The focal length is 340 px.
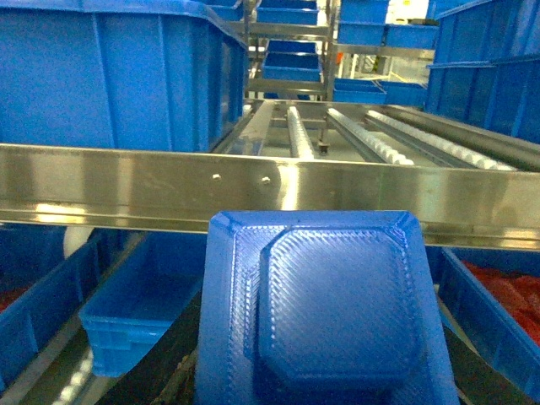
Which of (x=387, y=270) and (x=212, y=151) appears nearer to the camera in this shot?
(x=387, y=270)

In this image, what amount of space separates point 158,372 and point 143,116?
35.2 centimetres

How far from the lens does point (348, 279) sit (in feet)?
0.206

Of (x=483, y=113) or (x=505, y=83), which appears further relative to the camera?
(x=483, y=113)

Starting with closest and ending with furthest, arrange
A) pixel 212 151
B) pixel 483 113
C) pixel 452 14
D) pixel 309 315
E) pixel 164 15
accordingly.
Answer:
pixel 309 315
pixel 164 15
pixel 212 151
pixel 483 113
pixel 452 14

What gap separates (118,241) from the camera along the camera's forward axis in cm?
118.4

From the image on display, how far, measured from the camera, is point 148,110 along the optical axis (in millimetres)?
361

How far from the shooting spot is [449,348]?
66mm

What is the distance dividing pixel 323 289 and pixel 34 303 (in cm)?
90.0

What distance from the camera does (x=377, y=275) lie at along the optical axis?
0.063 metres

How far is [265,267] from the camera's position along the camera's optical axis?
2.46 inches

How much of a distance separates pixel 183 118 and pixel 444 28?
1048mm

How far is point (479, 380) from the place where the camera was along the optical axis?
62mm

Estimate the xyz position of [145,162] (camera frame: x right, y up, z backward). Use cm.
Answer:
(-14.5, 5.4, -37.4)

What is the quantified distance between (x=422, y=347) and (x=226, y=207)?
0.348 m

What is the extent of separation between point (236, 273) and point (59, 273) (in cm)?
94.7

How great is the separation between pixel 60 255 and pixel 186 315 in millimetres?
1151

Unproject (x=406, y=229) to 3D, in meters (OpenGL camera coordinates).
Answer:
(0.025, -0.004, -0.066)

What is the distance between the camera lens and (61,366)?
760 millimetres

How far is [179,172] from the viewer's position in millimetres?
379

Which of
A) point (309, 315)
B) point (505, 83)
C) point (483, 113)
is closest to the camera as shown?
point (309, 315)

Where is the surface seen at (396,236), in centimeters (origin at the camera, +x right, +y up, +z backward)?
(2.3, -0.5, -6.5)

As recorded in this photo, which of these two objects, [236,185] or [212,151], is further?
[212,151]
